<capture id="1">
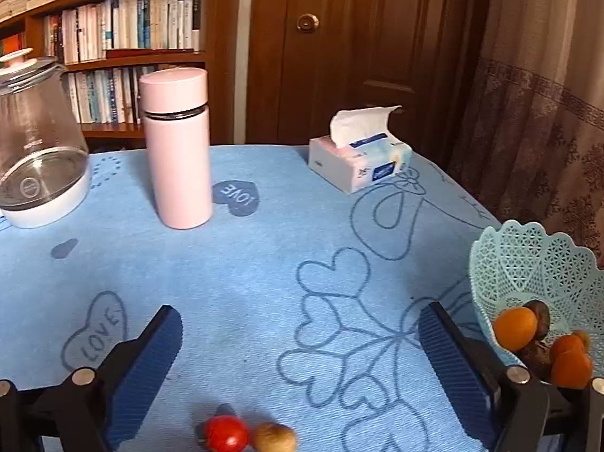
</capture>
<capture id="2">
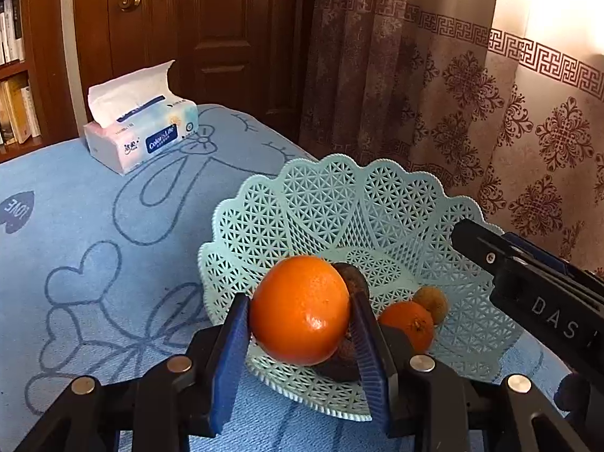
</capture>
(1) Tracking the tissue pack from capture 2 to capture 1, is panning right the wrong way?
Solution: no
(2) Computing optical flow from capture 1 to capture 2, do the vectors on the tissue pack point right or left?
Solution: left
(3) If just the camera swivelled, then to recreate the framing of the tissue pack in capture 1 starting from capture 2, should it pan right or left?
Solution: left
